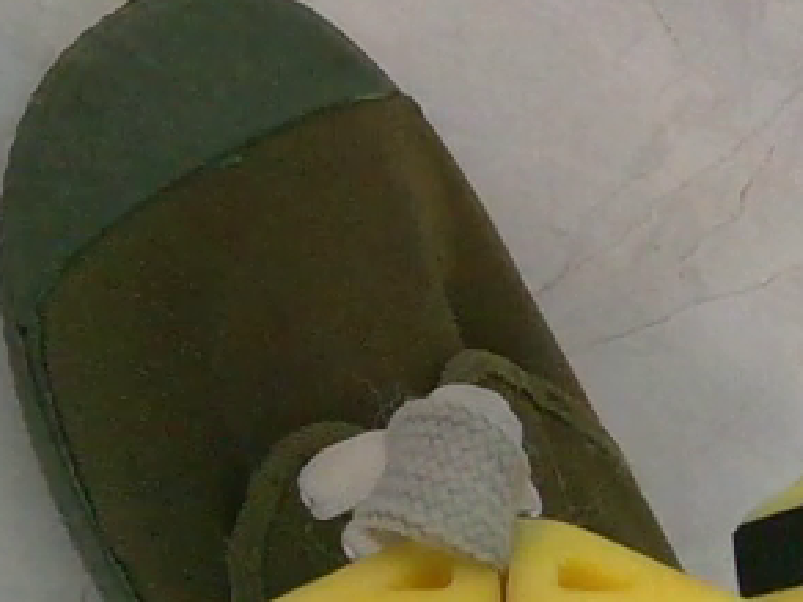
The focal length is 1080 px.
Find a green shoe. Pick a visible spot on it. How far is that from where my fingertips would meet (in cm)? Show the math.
Where the fingertips would meet: pixel (507, 585), depth ≈ 9.3 cm
Green shoe: pixel (254, 257), depth ≈ 19.6 cm
Ahead = object depth − fingertip depth = 19.6 − 9.3 = 10.3 cm
Right of the fingertips ≈ -4.5 cm
Down from the fingertips ≈ -2.1 cm
Total distance = √(ahead² + right² + down²) = √(10.3² + (-4.5)² + (-2.1)²) = 11.4 cm
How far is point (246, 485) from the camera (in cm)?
18.7
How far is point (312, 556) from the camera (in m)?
0.178
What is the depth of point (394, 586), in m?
0.078
